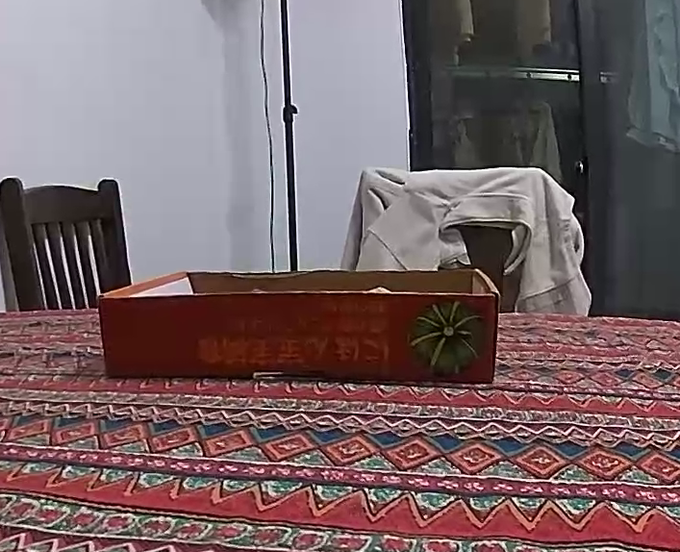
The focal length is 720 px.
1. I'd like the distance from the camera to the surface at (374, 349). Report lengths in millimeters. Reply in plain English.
Along the camera's viewing axis, the surface at (374, 349) is 552 mm out.
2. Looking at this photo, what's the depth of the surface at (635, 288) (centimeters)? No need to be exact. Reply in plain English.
Seen from the camera, the surface at (635, 288) lies at a depth of 261 cm.
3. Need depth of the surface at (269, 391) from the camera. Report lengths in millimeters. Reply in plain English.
The surface at (269, 391) has a depth from the camera of 524 mm.
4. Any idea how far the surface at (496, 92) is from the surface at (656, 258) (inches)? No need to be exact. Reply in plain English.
A string stretched from the surface at (496, 92) to the surface at (656, 258) would measure 35 in.
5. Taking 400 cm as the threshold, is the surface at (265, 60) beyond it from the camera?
no
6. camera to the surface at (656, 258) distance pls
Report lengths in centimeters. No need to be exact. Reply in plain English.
In this image, the depth of the surface at (656, 258) is roughly 260 cm.
